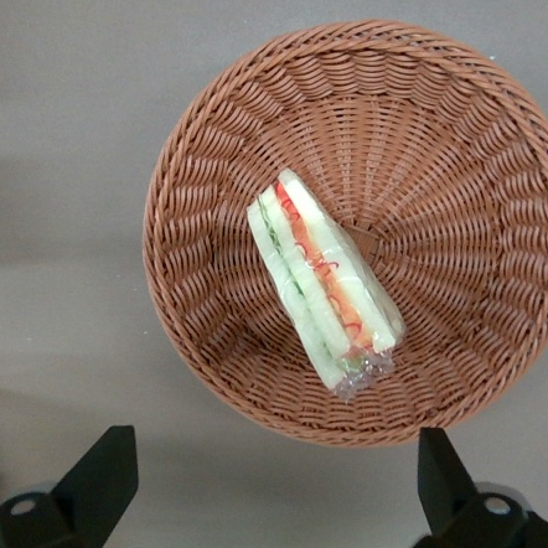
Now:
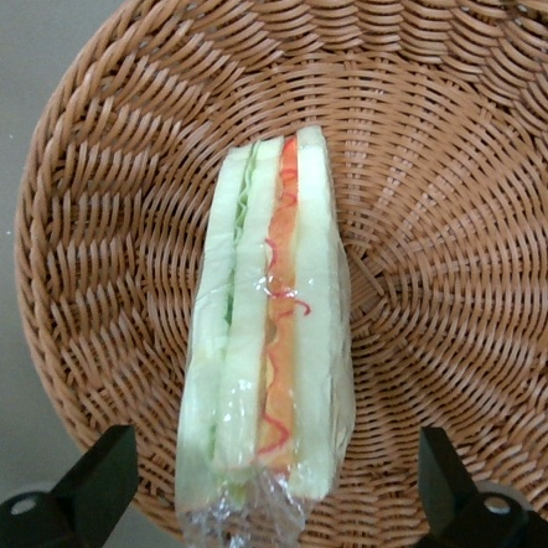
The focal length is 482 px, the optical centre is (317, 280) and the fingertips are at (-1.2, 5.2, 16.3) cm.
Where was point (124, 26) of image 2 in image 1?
[175, 143]
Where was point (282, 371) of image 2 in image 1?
[341, 299]
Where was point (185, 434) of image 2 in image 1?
[312, 354]
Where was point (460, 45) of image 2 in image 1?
[394, 81]
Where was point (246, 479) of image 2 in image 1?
[354, 355]
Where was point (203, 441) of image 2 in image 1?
[323, 352]
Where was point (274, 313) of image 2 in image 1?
[321, 276]
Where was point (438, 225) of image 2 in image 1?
[407, 189]
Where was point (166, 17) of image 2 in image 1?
[197, 130]
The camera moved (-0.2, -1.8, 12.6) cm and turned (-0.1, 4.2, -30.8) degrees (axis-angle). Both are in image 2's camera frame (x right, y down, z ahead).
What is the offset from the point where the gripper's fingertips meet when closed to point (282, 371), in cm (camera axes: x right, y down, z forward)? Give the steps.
In image 1: (341, 299)
Lens distortion: small
Corrected for the turn = (341, 299) rotated by (0.1, -4.2, 30.8) degrees = (294, 299)
Disparity in y = 299 − 371 = -72 px
Pixels from centre = 299 − 280 = 19 px
Depth = (focal length × move down − pixels from centre × move ahead) / disparity = (482 × (-1.8) − 19 × 12.6) / (-72) = (-867.6 − 239.4) / (-72) = -1107 / (-72) = 15.4 cm
Right of the camera = (x − centre x) × depth / focal length = (282 − 317) × 15.4 / 482 = -1.1 cm
Down from the camera = (y − centre y) × depth / focal length = (371 − 280) × 15.4 / 482 = 2.9 cm
Offset = (right, down, depth) − fingertips = (-1.1, 2.9, 15.4) − (-1.2, 5.2, 16.3) = (0.1, -2.3, -0.9) cm
Between the fingers? no
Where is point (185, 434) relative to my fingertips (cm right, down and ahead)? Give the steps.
In image 1: (312, 354)
Lens distortion: small
Corrected for the turn = (312, 354) rotated by (0.1, -4.2, 30.8) degrees = (241, 331)
Disparity in y = 331 − 434 = -103 px
Pixels from centre = 331 − 280 = 51 px
Depth = (focal length × move down − pixels from centre × move ahead) / disparity = (482 × (-1.8) − 51 × 12.6) / (-103) = (-867.6 − 642.6) / (-103) = -1510.2 / (-103) = 14.7 cm
Right of the camera = (x − centre x) × depth / focal length = (185 − 317) × 14.7 / 482 = -4.0 cm
Down from the camera = (y − centre y) × depth / focal length = (434 − 280) × 14.7 / 482 = 4.7 cm
Offset = (right, down, depth) − fingertips = (-4.0, 4.7, 14.7) − (-1.2, 5.2, 16.3) = (-2.8, -0.5, -1.6) cm
Between the fingers? maybe
